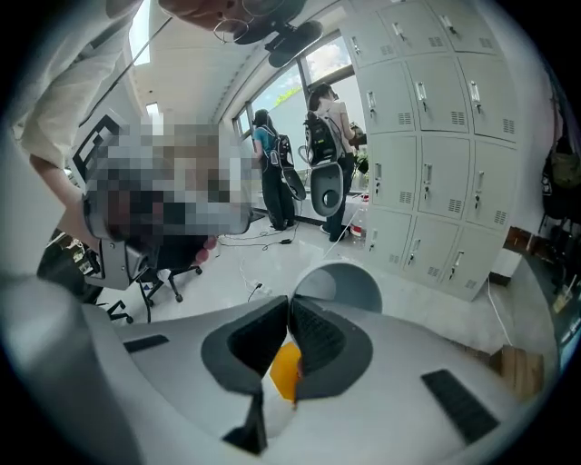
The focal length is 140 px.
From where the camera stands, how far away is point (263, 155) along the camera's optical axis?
1666 millimetres

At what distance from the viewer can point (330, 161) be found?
3.482ft

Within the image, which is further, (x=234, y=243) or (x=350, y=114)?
(x=234, y=243)

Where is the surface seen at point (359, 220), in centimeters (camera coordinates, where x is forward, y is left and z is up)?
(119.1, -64.7, 9.3)

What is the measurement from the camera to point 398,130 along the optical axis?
1.775 ft

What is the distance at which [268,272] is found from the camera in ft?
4.017

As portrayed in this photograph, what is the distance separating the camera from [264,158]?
168.8cm

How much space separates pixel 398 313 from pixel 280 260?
1.078 metres

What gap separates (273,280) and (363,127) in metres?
1.867

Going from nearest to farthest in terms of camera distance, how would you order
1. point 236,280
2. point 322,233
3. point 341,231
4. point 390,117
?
point 390,117 < point 236,280 < point 341,231 < point 322,233

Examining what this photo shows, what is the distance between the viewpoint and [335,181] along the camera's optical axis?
1151 millimetres

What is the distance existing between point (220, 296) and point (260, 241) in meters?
0.938

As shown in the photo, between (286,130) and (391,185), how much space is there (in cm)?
213.3

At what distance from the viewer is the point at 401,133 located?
1.771 feet

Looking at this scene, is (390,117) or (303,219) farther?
(303,219)

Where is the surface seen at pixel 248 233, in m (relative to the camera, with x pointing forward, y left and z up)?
(2.147, 0.680, -0.060)

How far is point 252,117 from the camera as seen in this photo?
257.3 cm
